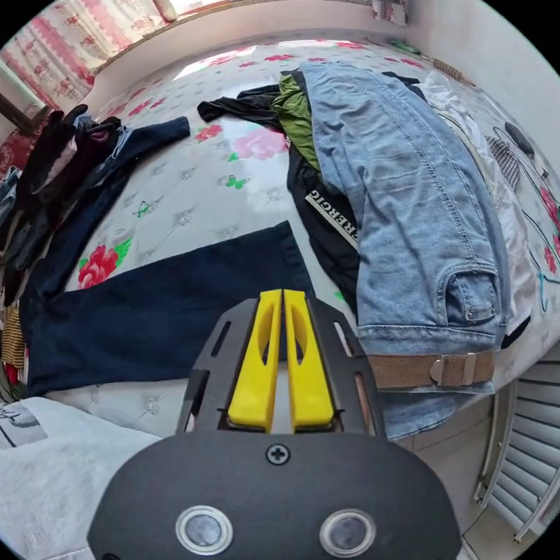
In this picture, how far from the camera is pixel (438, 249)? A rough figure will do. Around 0.19 metres.
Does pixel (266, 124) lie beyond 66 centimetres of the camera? no
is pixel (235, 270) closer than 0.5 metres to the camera yes
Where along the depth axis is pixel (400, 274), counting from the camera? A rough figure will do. 0.21 metres.
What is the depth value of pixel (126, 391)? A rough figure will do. I'd estimate 0.26 metres.
